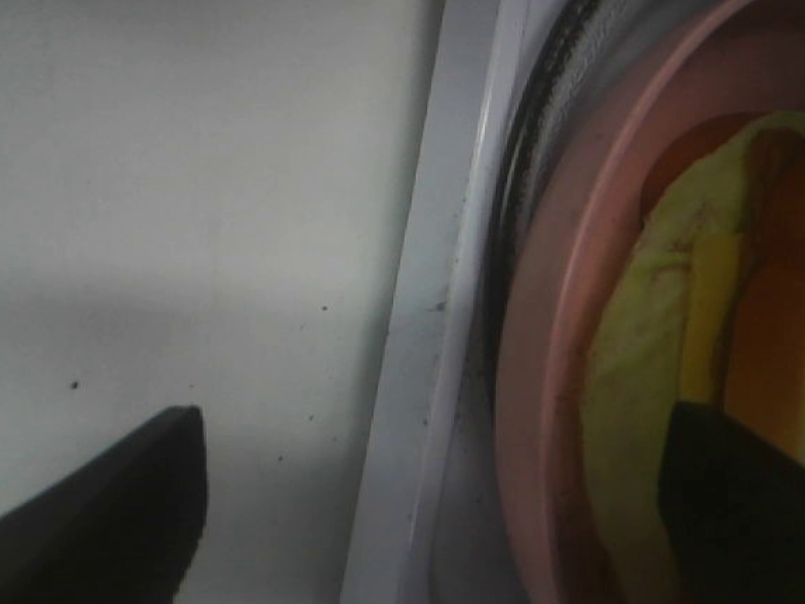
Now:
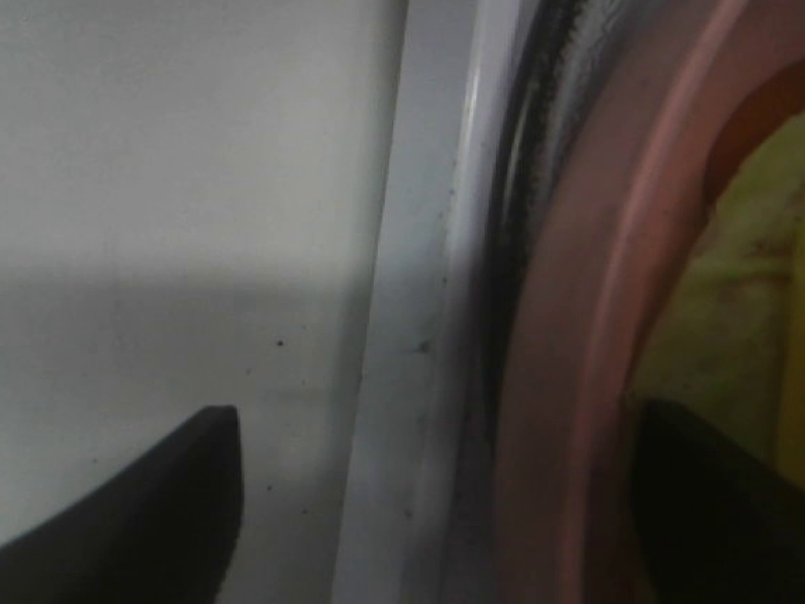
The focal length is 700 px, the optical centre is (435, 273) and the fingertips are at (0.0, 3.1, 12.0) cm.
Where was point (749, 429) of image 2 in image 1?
[664, 371]
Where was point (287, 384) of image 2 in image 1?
[328, 340]
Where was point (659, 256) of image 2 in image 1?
[609, 251]
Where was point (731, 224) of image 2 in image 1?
[658, 229]
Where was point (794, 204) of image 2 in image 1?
[697, 217]
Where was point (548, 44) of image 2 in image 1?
[534, 104]
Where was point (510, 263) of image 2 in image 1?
[505, 251]
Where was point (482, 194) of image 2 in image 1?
[486, 204]
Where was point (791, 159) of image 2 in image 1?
[696, 187]
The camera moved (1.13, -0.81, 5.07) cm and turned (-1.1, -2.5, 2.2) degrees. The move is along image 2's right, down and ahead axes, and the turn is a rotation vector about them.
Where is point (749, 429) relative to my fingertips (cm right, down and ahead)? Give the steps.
In image 1: (664, 371)
Lens distortion: small
Corrected for the turn = (664, 371) rotated by (1.1, 2.5, -2.2) degrees = (701, 349)
Shift in y = 349 − 429 = -80 px
Pixels from centre = 349 − 273 = 76 px
Depth = (focal length × move down − pixels from centre × move ahead) ÷ shift = (700 × (-0.81) − 76 × 5.07) ÷ (-80) = (-567 − 385.32) ÷ (-80) = -952.32 ÷ (-80) = 11.9 cm
Right of the camera = (x − centre x) × depth ÷ focal length = (749 − 435) × 11.9 ÷ 700 = 5.3 cm
Down from the camera = (y − centre y) × depth ÷ focal length = (429 − 273) × 11.9 ÷ 700 = 2.7 cm
From the fingertips = (right, down, depth) − fingertips = (5.3, 2.7, 11.9) − (0.0, 3.1, 12.0) = (5.3, -0.4, -0.1) cm
If I closed now, would that point be between the fingertips? no
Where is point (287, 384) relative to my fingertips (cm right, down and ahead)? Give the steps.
In image 1: (328, 340)
Lens distortion: small
Corrected for the turn = (328, 340) rotated by (1.1, 2.5, -2.2) degrees = (362, 330)
Shift in x = 362 − 287 = 75 px
Pixels from centre = 362 − 435 = -73 px
Depth = (focal length × move right − pixels from centre × move ahead) ÷ shift = (700 × 1.13 − (-73) × 5.07) ÷ 75 = (791 − (-370.11)) ÷ 75 = 1161.11 ÷ 75 = 15.5 cm
Right of the camera = (x − centre x) × depth ÷ focal length = (287 − 435) × 15.5 ÷ 700 = -3.3 cm
Down from the camera = (y − centre y) × depth ÷ focal length = (384 − 273) × 15.5 ÷ 700 = 2.5 cm
From the fingertips = (right, down, depth) − fingertips = (-3.3, 2.5, 15.5) − (0.0, 3.1, 12.0) = (-3.3, -0.6, 3.5) cm
If I closed now, would that point be between the fingertips? no
